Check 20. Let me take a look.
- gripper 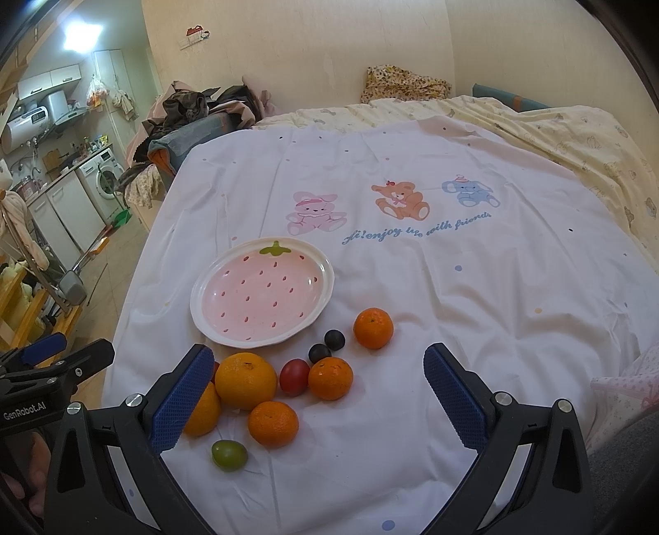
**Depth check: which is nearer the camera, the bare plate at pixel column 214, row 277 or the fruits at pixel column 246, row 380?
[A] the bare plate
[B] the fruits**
[B] the fruits

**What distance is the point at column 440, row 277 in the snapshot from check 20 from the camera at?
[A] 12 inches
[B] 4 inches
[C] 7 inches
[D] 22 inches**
[A] 12 inches

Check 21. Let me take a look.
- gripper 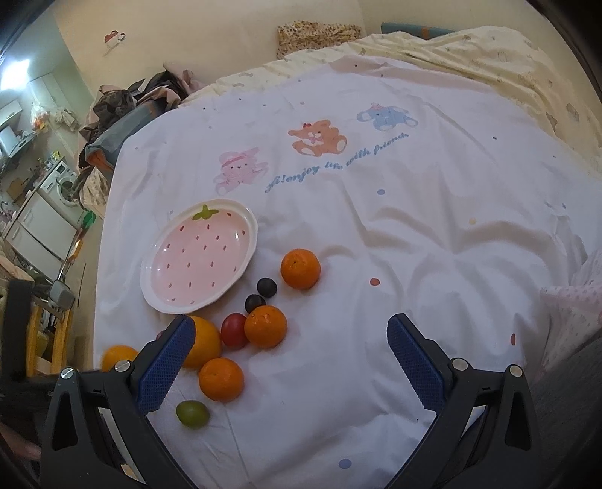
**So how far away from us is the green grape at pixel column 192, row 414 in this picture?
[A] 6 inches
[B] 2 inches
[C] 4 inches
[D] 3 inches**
[A] 6 inches

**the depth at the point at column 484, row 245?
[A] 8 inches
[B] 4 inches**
[A] 8 inches

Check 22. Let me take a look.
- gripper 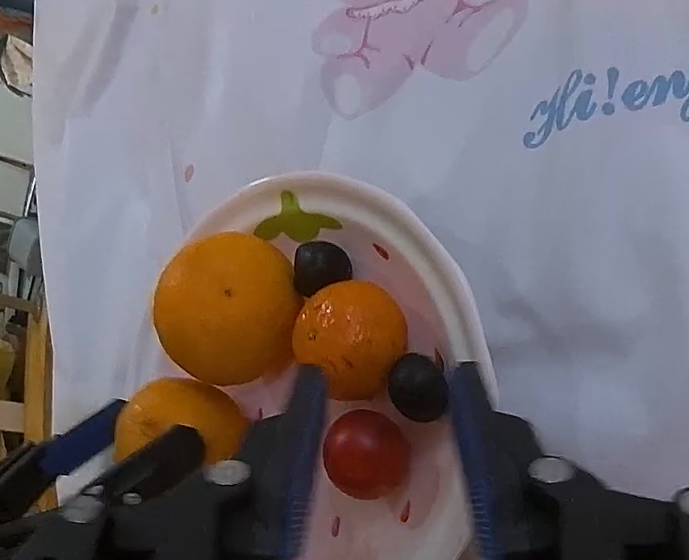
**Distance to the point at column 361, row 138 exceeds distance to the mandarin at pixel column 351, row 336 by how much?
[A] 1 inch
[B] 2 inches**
[B] 2 inches

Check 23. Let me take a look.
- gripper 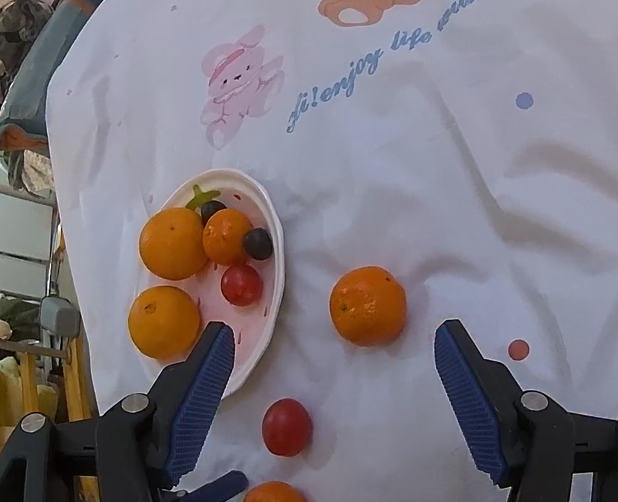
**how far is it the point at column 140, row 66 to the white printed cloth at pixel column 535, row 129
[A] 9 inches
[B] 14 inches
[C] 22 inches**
[C] 22 inches

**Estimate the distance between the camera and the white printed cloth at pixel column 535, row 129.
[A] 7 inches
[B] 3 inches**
[A] 7 inches

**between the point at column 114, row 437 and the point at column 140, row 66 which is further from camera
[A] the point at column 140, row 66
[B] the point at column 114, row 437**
[A] the point at column 140, row 66

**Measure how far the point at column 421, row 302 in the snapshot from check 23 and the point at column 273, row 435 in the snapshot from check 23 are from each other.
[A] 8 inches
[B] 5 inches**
[B] 5 inches

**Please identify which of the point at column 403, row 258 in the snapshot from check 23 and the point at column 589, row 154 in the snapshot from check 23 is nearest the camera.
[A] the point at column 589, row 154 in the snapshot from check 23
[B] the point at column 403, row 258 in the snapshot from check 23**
[A] the point at column 589, row 154 in the snapshot from check 23

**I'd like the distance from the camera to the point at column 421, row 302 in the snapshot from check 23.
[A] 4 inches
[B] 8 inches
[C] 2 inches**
[B] 8 inches

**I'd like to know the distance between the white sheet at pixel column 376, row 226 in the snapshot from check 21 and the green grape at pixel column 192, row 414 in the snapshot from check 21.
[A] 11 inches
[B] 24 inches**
[A] 11 inches

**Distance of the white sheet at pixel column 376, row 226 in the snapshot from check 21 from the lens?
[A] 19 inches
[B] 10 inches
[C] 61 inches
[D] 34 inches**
[B] 10 inches

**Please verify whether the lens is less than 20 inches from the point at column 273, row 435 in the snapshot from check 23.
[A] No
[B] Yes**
[B] Yes

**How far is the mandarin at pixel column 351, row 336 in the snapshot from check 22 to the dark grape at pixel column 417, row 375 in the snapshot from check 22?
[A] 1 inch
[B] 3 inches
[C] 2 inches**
[A] 1 inch

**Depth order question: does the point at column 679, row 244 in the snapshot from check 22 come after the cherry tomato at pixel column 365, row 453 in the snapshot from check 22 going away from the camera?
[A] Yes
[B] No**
[B] No

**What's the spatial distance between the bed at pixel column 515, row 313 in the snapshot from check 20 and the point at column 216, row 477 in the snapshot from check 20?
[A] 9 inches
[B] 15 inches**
[B] 15 inches

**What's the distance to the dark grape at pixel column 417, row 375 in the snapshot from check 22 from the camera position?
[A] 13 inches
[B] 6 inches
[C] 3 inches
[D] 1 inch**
[B] 6 inches

